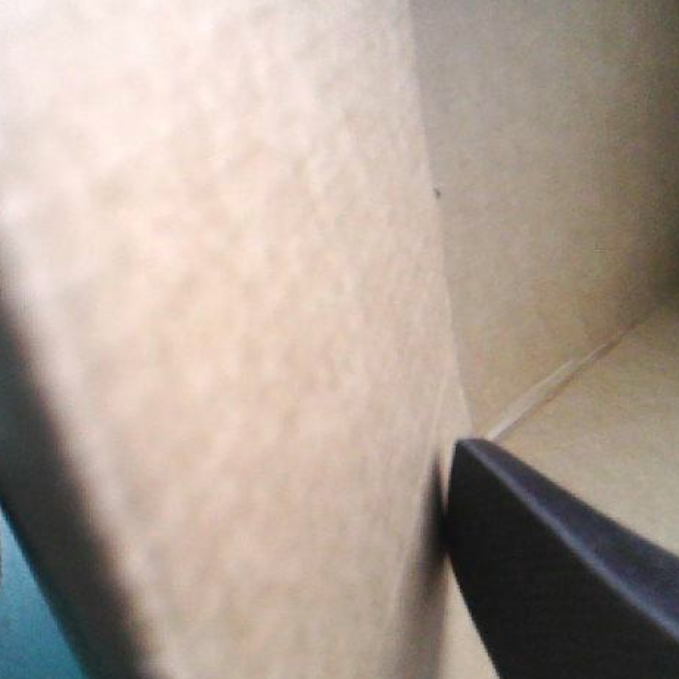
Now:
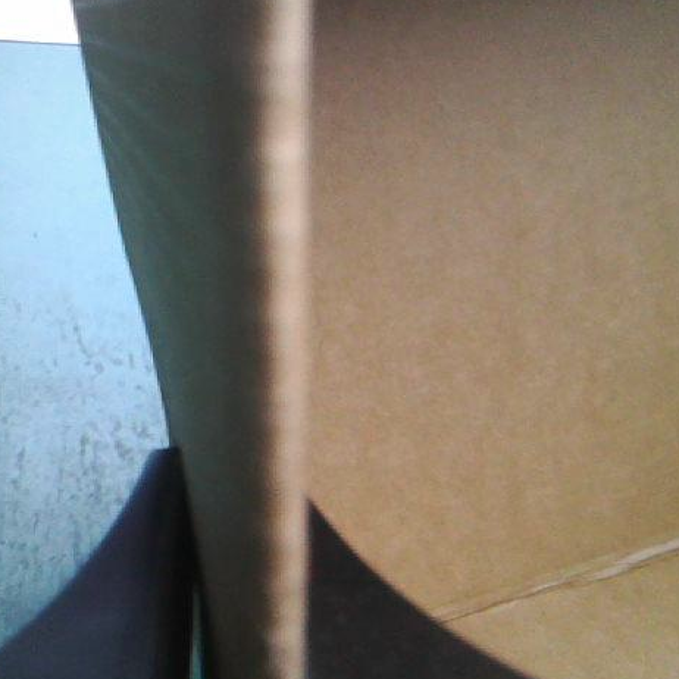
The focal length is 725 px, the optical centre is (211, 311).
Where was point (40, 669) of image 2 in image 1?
on the gripper
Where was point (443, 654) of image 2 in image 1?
on the gripper
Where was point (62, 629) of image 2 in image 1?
on the gripper
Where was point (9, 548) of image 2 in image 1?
out of view
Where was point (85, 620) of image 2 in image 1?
on the gripper
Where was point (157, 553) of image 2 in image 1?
on the gripper
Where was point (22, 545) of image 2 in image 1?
out of view
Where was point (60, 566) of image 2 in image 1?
out of view
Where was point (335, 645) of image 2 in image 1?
on the gripper
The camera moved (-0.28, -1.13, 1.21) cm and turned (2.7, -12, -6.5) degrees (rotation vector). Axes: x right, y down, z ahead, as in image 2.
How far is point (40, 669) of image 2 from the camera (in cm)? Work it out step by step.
Match in image 1: it moves with the camera, so can't triangulate
Depth by eye ≈ 6.3 cm
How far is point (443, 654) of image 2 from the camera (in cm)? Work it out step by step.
Match in image 1: it moves with the camera, so can't triangulate
Depth by eye ≈ 6.3 cm
